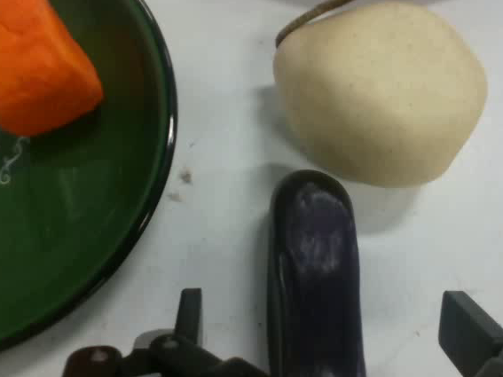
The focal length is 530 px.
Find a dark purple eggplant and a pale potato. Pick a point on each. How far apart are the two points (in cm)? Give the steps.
Dark purple eggplant: pixel (314, 254), depth ≈ 21.3 cm
Pale potato: pixel (381, 90), depth ≈ 20.6 cm
Gap in the image plane ≈ 6.7 cm
Depth gap = 21.3 - 20.6 = 0.7 cm
Total distance = √(gap in the image plane² + depth gap²) = √(6.7² + 0.7²) = 6.7 cm
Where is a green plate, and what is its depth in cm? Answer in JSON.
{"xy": [78, 218], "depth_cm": 26.2}
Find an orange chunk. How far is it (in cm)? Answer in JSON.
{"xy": [26, 64], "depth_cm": 22.9}
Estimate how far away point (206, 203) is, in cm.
26.3
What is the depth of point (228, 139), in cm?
27.1
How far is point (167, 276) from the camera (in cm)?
25.4
